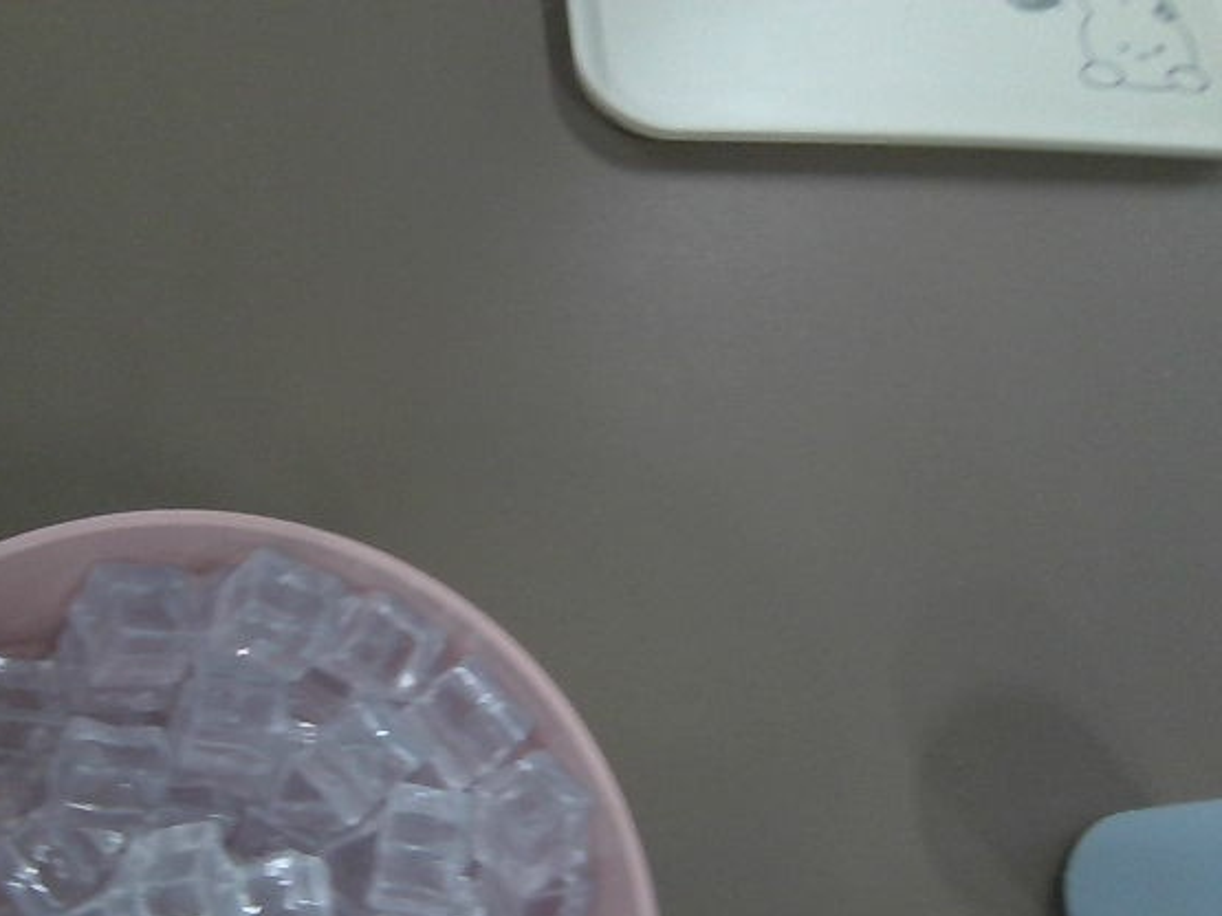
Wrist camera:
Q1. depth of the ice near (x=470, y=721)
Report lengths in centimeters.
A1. 24.2 centimetres.

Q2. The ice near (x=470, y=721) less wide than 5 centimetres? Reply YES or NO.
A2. YES.

